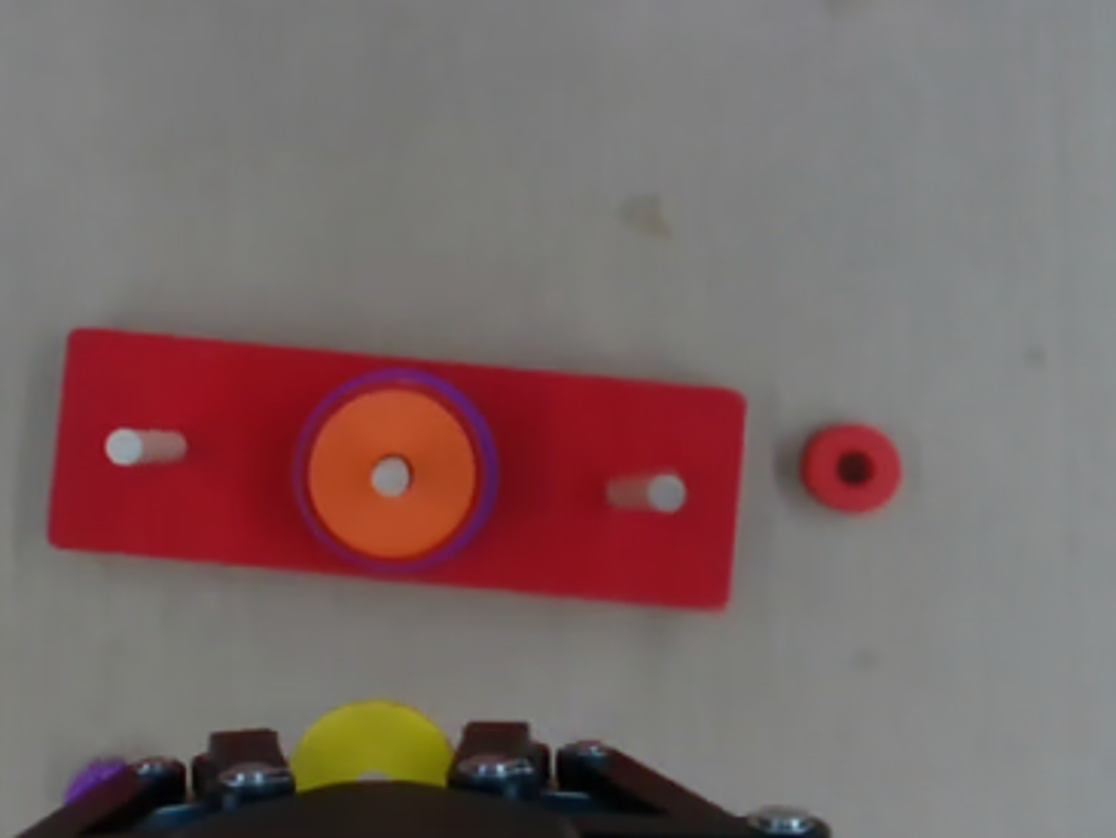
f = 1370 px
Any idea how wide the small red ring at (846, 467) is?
2.5 centimetres
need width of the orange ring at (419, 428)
4.1 centimetres
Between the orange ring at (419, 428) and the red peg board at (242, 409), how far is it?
5.1 centimetres
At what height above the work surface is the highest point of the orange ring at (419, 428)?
4.1 centimetres
